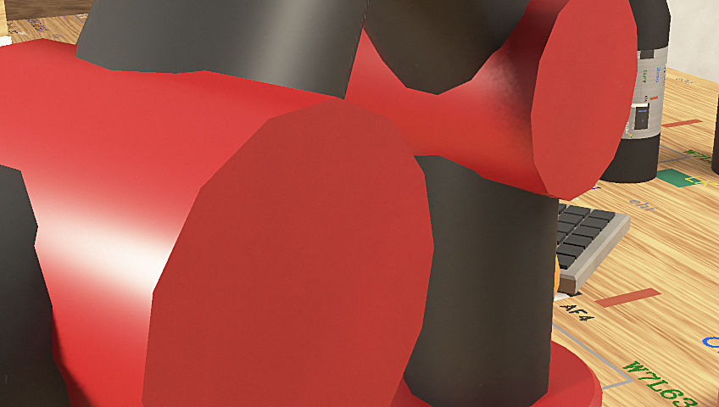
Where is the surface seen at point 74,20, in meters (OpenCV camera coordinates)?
(-0.429, -0.275, 1.631)

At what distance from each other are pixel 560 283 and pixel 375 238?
484mm

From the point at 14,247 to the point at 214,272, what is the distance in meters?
0.043

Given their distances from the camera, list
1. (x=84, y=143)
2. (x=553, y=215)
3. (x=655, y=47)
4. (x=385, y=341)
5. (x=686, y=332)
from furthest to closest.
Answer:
(x=655, y=47) → (x=686, y=332) → (x=553, y=215) → (x=385, y=341) → (x=84, y=143)

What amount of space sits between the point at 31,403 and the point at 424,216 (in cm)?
10.3

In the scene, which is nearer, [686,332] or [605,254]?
[686,332]

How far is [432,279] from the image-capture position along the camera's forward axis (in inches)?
19.79

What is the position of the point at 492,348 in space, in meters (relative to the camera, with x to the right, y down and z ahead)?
(0.062, 0.067, 0.505)

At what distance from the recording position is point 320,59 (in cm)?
27.9

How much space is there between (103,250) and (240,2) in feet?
0.274

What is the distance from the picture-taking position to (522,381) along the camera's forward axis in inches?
20.36

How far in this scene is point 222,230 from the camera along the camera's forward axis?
0.214 m

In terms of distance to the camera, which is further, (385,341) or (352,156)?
(385,341)

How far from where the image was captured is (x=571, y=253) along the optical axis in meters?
0.742

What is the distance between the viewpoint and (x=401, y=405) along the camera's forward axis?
52.7 centimetres

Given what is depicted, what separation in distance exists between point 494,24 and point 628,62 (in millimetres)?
92

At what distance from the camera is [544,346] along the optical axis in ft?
1.715

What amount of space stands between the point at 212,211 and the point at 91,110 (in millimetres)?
48

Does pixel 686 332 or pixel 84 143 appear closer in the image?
pixel 84 143

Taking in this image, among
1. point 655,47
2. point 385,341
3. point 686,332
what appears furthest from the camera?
point 655,47

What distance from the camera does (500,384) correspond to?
51.2 centimetres

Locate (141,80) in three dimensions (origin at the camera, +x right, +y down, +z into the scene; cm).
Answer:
(-5.0, -2.8, 24.8)

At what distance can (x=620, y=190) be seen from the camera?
0.909 meters
